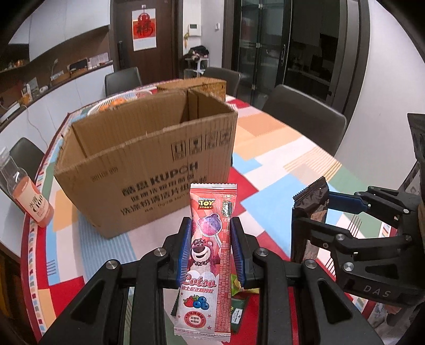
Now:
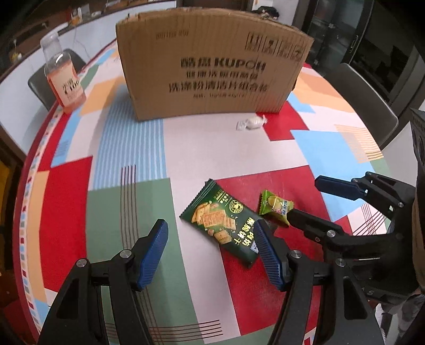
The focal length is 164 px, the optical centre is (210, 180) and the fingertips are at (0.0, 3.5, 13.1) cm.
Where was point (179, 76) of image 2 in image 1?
[126, 202]
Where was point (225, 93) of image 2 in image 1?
[171, 199]
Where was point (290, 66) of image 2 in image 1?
[222, 151]
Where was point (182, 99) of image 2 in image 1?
[136, 216]
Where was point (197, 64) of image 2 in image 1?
[137, 189]
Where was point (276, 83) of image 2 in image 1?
[213, 170]
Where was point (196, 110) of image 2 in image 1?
[151, 218]
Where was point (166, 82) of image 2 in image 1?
[118, 210]
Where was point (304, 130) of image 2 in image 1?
[254, 194]
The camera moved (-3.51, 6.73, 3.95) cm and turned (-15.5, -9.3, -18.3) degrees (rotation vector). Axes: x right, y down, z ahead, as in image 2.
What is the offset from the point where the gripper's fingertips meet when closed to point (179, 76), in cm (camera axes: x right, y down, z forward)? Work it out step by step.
Match in image 1: (126, 202)
Lens distortion: too large to triangulate
Depth by eye ≈ 16.0 cm
Right of the camera ≈ -3.6 cm
Down from the camera ≈ -12.2 cm
Offset = (right, down, depth) - fingertips = (-3.6, -12.2, 16.0) - (0.0, 3.5, 13.1) = (-3.6, -15.7, 2.9) cm
Between the fingers? no
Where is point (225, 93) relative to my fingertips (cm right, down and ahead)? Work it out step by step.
Match in image 1: (171, 199)
Lens distortion: too large to triangulate
Depth by eye ≈ 19.6 cm
Right of the camera ≈ 2.0 cm
Down from the camera ≈ -11.7 cm
Offset = (right, down, depth) - fingertips = (2.0, -11.7, 19.6) - (0.0, 3.5, 13.1) = (2.0, -15.2, 6.5) cm
Between the fingers? no
